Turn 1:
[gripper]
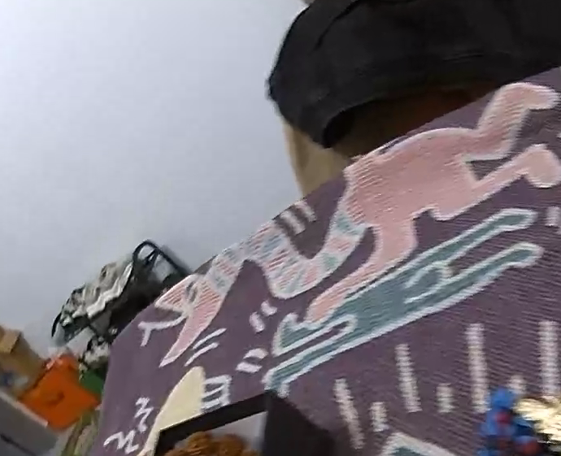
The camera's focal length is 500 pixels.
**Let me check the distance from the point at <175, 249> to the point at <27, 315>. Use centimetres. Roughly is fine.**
about 93 cm

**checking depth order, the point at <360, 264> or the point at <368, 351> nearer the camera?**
the point at <368, 351>

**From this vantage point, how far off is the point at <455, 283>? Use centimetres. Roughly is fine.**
about 31 cm

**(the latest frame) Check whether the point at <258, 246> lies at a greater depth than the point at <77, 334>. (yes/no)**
no

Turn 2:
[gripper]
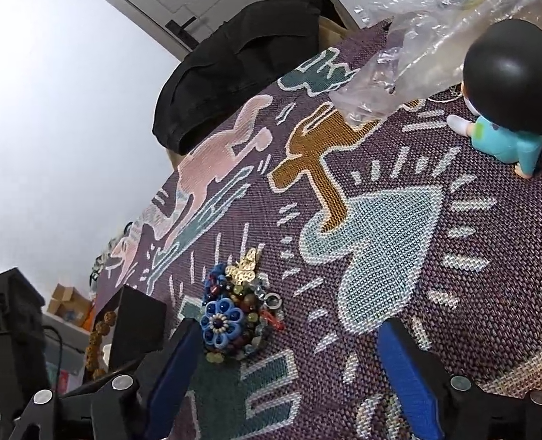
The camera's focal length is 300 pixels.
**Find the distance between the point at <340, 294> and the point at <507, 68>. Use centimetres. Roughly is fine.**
about 16 cm

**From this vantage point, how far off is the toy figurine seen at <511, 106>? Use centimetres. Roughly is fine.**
about 10 cm

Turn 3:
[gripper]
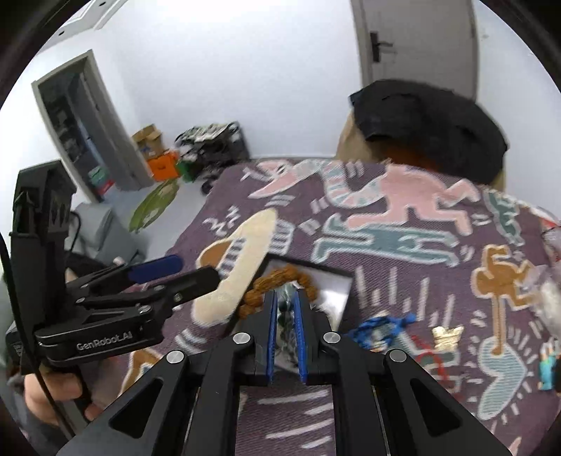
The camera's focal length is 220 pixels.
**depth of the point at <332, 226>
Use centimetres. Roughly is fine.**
about 34 cm

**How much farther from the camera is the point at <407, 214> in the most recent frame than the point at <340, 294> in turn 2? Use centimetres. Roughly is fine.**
14 cm

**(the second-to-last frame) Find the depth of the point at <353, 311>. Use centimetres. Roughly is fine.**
about 17 cm

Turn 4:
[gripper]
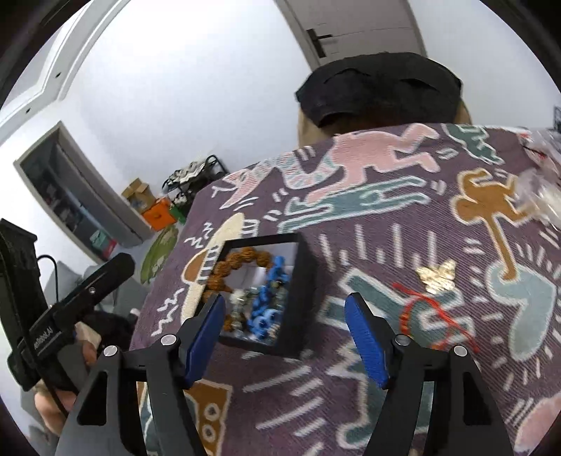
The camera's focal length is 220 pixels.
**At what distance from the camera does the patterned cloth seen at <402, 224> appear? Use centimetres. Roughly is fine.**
about 24 cm

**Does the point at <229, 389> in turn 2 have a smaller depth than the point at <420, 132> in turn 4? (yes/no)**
yes

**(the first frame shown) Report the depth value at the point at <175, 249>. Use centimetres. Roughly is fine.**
about 203 cm

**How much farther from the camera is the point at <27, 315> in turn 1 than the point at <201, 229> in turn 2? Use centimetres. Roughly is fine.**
189 cm

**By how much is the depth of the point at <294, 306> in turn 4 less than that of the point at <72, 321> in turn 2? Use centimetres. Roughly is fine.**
204 cm

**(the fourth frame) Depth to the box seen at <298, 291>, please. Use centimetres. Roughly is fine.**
about 20 cm

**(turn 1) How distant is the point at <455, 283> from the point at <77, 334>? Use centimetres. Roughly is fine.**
about 200 cm

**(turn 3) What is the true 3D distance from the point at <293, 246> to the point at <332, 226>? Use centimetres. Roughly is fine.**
about 7 cm

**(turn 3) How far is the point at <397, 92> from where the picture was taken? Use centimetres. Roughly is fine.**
about 42 cm

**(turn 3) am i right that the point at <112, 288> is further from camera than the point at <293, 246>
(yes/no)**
no

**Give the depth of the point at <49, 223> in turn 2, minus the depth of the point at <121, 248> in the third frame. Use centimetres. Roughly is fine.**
59 cm

